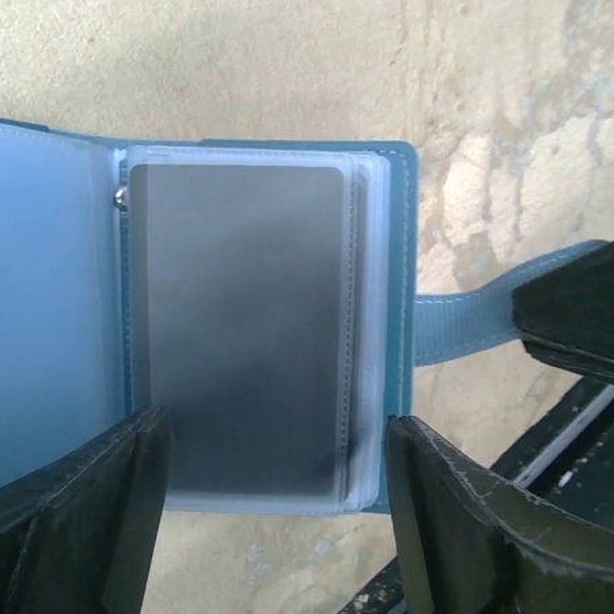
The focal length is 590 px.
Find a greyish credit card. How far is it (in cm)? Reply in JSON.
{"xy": [241, 224], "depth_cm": 14.7}
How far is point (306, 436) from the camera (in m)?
0.153
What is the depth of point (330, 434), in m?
0.154
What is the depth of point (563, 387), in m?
0.280
